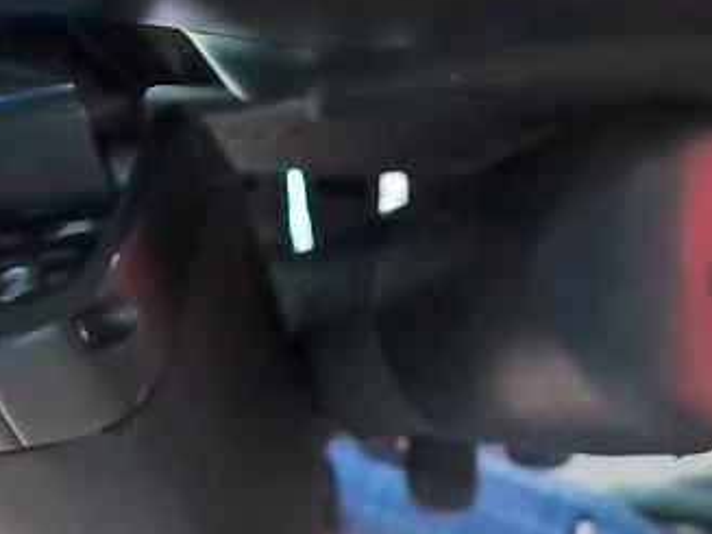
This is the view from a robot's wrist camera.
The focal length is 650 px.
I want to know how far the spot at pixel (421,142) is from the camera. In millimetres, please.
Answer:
The spot at pixel (421,142) sits about 67 mm away.
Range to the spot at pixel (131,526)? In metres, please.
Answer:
0.06 m from the camera.
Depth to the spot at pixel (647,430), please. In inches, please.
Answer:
Somewhere near 2 in.
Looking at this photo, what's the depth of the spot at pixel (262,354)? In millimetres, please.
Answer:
I'd estimate 71 mm.
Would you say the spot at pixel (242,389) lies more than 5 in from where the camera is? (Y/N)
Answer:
N
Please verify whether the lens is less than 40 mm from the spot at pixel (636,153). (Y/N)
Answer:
N
